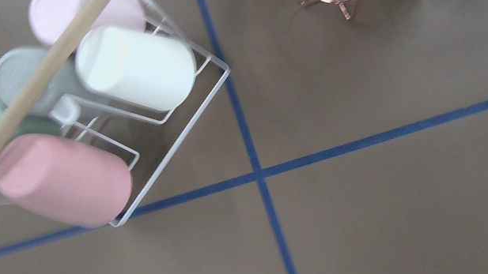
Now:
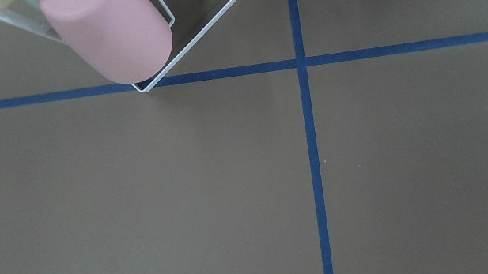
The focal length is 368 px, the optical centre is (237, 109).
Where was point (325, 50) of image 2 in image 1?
[279, 160]
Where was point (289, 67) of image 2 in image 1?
[249, 181]
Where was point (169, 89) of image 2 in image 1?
[143, 219]
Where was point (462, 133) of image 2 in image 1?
[428, 221]
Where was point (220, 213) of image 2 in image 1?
out of view
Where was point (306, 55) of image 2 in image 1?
[262, 167]
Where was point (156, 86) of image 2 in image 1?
[131, 218]
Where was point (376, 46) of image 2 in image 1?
[325, 148]
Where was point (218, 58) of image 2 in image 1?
[183, 182]
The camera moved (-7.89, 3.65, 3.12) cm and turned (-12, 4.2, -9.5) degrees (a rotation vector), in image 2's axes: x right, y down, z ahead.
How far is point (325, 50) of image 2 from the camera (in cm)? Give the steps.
Same point in image 1: (279, 160)
Lens distortion: small
Corrected for the turn = (279, 160) rotated by (12, -4.2, 9.5) degrees = (249, 87)
Disparity in x = 249 − 325 = -76 px
Pixels from centre = 249 − 237 = 12 px
Depth = (focal length × move right − pixels from centre × move ahead) / disparity = (368 × (-7.89) − 12 × 3.12) / (-76) = (-2903.52 − 37.44) / (-76) = -2940.96 / (-76) = 38.7 cm
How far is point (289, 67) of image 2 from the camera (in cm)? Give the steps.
Same point in image 1: (249, 181)
Lens distortion: small
Corrected for the turn = (249, 181) rotated by (12, -4.2, 9.5) degrees = (217, 102)
Disparity in x = 217 − 289 = -72 px
Pixels from centre = 217 − 237 = -20 px
Depth = (focal length × move right − pixels from centre × move ahead) / disparity = (368 × (-7.89) − (-20) × 3.12) / (-72) = (-2903.52 − (-62.4)) / (-72) = -2841.12 / (-72) = 39.5 cm
